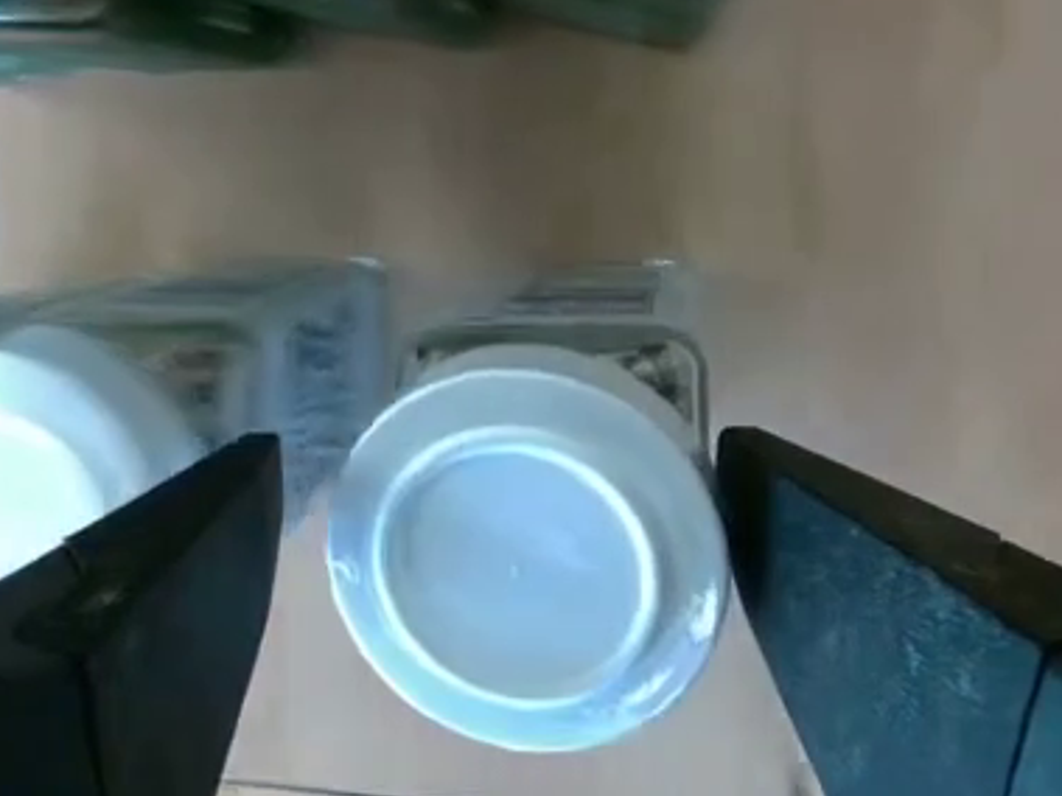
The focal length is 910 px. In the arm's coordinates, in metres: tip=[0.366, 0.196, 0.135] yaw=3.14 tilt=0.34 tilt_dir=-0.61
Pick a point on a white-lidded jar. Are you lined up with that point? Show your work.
White-lidded jar: at (525, 542)
Going straight down, the gripper lands at: (506, 469)
Offset right in the image ≈ 0.005 m
Offset up in the image ≈ -0.002 m
Image right, in the arm's axes = (cos(yaw), sin(yaw)) = (cos(3.14), sin(3.14)) = (-1.000, 0.002)
Image up, in the arm's axes = (-sin(yaw), cos(yaw)) = (-0.002, -1.000)
Move = offset right × image right + offset up × image up = 0.005 × (-1.000, 0.002) + (-0.002) × (-0.002, -1.000) = (-0.005, 0.002) m
New position = tip + move = (0.366, 0.196) + (-0.005, 0.002) = (0.361, 0.198) m
Length of the move = √((-0.005)² + 0.002²) = 0.005 m
Lined up (within 0.02 m)? 0.005 < 0.02, so yes
